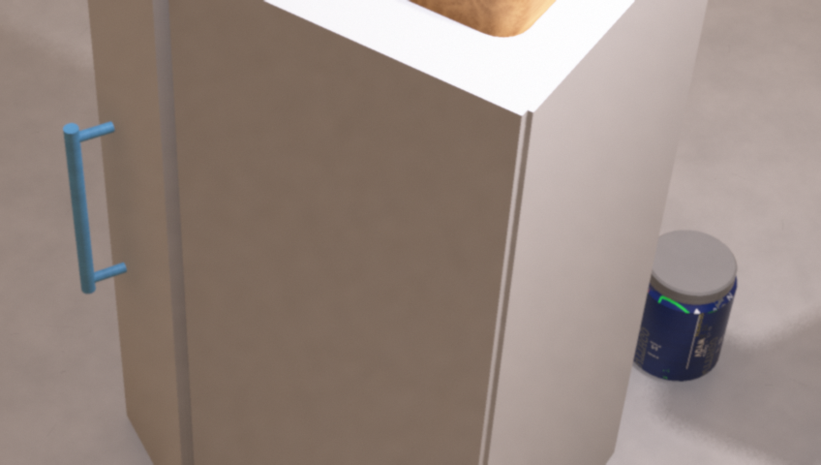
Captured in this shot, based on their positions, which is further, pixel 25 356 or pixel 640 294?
pixel 25 356

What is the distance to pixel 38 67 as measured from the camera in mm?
1877

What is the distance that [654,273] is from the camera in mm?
1555

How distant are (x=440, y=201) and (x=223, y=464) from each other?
0.412 metres

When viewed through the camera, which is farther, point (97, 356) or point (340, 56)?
point (97, 356)

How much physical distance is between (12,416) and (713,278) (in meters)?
0.604

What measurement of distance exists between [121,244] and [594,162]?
1.342ft

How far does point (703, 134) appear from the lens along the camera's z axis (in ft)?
6.088

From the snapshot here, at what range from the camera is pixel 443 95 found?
1.028 metres

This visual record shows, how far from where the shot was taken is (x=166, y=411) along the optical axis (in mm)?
1424

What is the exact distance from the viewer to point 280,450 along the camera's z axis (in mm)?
1351

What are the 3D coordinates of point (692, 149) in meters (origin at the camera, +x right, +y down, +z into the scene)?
(0.282, -0.083, 1.839)

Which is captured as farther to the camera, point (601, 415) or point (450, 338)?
point (601, 415)

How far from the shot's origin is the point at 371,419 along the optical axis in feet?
4.138

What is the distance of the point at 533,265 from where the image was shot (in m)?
1.130

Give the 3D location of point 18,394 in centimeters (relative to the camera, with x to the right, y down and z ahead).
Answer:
(-33.5, 13.9, 157.6)

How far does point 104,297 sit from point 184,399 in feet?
1.002

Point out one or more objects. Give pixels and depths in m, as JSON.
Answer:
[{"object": "jar", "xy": [686, 306], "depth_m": 1.553}]
